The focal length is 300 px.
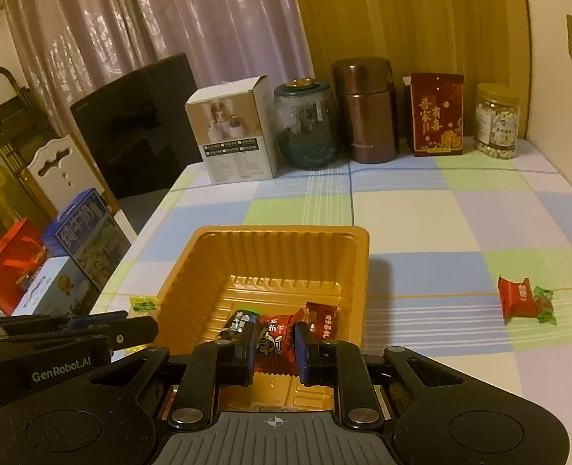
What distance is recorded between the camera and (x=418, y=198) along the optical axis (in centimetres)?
43.9

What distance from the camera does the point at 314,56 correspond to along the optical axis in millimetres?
522

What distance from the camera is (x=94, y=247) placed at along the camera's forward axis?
30.38 inches

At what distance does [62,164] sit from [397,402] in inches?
59.21

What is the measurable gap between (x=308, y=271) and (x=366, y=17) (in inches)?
19.24

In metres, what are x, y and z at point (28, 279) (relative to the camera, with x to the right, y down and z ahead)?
(-0.884, 0.139, 0.740)

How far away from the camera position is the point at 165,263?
438 millimetres

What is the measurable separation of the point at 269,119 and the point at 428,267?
0.379 m

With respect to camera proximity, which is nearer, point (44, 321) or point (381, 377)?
point (381, 377)

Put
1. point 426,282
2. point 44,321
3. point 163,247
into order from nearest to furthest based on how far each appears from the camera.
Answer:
point 44,321, point 426,282, point 163,247

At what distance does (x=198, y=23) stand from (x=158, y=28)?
0.219 meters

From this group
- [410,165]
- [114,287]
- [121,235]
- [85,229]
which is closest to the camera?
[114,287]

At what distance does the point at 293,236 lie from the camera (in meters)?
0.340

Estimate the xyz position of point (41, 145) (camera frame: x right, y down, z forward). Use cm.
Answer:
(-168.7, -65.2, 151.3)

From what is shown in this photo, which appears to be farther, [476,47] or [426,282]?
[476,47]

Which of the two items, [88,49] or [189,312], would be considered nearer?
[189,312]

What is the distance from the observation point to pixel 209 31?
117.6cm

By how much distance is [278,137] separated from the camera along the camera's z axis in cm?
56.2

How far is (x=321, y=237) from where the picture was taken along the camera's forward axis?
13.03 inches

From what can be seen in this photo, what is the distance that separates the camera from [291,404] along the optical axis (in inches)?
9.59

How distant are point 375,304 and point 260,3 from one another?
4.434 ft

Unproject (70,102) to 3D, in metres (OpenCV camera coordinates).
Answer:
(-1.356, -0.875, 1.427)

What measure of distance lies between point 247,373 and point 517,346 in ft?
0.961
